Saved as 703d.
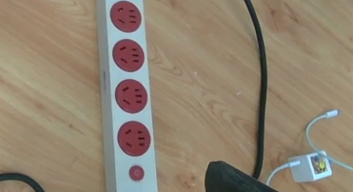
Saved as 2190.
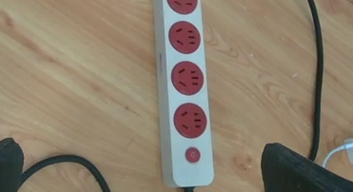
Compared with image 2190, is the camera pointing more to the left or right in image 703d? right
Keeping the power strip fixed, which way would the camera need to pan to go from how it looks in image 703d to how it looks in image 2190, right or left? left
